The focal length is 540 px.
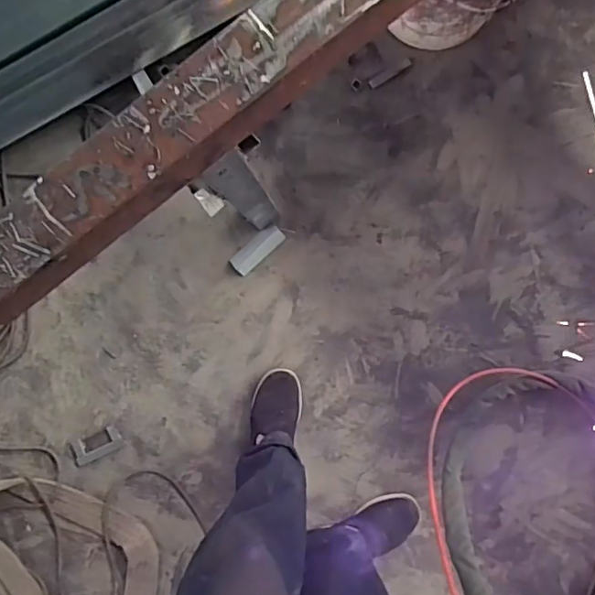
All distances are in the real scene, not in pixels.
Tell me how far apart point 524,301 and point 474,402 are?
0.797 feet

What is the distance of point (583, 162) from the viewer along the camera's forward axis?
1143 millimetres

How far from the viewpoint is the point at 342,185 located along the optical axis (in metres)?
1.187

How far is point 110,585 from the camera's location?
4.014 ft

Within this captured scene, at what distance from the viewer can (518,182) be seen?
115.6 centimetres

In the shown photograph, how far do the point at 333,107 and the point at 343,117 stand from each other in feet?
0.101

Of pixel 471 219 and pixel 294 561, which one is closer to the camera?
pixel 294 561

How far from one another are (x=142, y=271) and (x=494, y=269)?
0.783m

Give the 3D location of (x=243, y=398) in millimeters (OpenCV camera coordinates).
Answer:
(-122, 227, 1204)

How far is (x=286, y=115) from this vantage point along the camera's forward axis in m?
1.175

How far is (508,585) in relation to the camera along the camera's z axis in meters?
1.160

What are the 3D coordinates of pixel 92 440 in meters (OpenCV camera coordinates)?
(-0.464, 0.325, 1.216)

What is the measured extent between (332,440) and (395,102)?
2.472 feet

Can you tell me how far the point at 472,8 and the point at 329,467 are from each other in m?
0.956

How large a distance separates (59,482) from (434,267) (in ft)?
3.201

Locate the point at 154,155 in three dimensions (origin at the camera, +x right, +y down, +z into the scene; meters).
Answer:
(-0.150, -0.149, 0.565)

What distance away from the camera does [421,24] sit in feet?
3.509

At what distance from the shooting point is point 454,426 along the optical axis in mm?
1136

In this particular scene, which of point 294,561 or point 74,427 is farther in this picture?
point 74,427

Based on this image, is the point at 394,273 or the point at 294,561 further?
the point at 394,273

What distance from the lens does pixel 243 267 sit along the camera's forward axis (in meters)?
1.207
